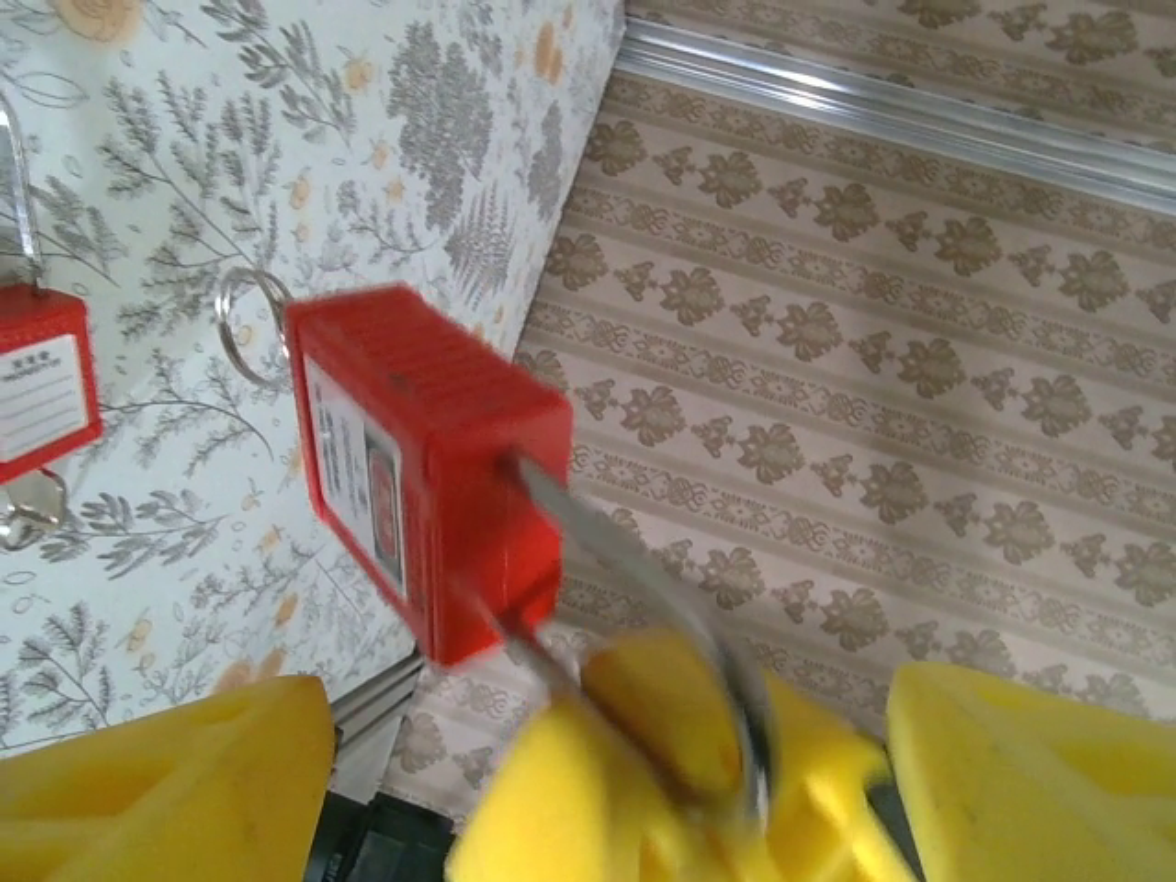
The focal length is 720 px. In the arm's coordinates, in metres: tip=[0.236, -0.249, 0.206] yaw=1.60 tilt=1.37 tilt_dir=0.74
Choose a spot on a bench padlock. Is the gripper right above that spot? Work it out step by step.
Bench padlock: at (37, 395)
Spot straight below the gripper: (608, 704)
Error right in the image ≈ 0.025 m (measured in the arm's xy plane; from this camera angle, the point appears left of the landing spot)
Error up in the image ≈ -0.082 m (measured in the arm's xy plane; from this camera angle, the point appears above the landing spot)
Image right, in the arm's axes = (cos(yaw), sin(yaw)) = (cos(1.60), sin(1.60)) = (-0.029, 1.000)
Image up, in the arm's axes = (-sin(yaw), cos(yaw)) = (-1.000, -0.029)
Move = error right · image right + error up · image up = 0.025 · (-0.029, 1.000) + (-0.082) · (-1.000, -0.029) = (0.081, 0.027) m
Target = tip + move = (0.236, -0.249) + (0.081, 0.027) = (0.317, -0.222) m
Length of the move = √(0.081² + 0.027²) = 0.085 m
Lined up (within 0.02 m)? 0.085 ≥ 0.02, so no
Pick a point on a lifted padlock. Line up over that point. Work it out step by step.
Lifted padlock: at (414, 469)
Spot straight below the gripper: (608, 704)
Error right in the image ≈ 0.020 m (measured in the arm's xy plane; from this camera angle, the point appears left of the landing spot)
Error up in the image ≈ 0.013 m
Image right, in the arm's axes = (cos(yaw), sin(yaw)) = (cos(1.60), sin(1.60)) = (-0.029, 1.000)
Image up, in the arm's axes = (-sin(yaw), cos(yaw)) = (-1.000, -0.029)
Move = error right · image right + error up · image up = 0.020 · (-0.029, 1.000) + 0.013 · (-1.000, -0.029) = (-0.014, 0.020) m
Target = tip + move = (0.236, -0.249) + (-0.014, 0.020) = (0.222, -0.229) m
Length of the move = √((-0.014)² + 0.020²) = 0.024 m
Lined up before the move (within 0.02 m)? 0.024 ≥ 0.02, so no
